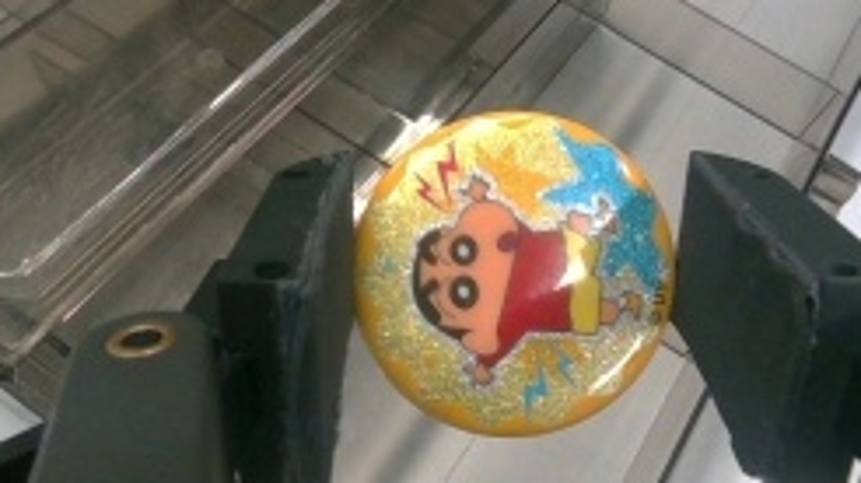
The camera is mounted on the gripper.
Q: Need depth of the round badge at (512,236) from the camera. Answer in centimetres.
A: 9.6 centimetres
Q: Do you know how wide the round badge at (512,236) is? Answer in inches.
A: 1.6 inches
